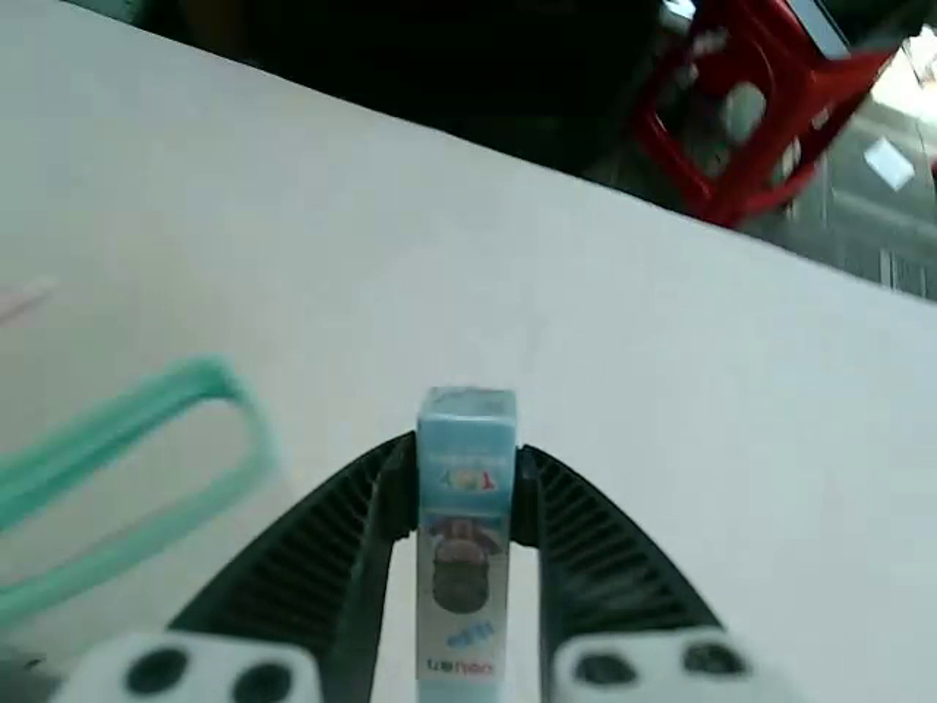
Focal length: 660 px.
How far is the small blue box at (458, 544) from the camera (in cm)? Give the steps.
Real size ≈ 1.9 cm
Opposite edges: (416, 544), (508, 544)
Size in pixels = 508 - 416 = 92 px
Distance from the camera = focal length × real size / size in pixels = 660 × 1.9 / 92 = 13.6 cm
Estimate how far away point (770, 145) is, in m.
1.08
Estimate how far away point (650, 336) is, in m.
0.40
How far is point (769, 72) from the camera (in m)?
0.99
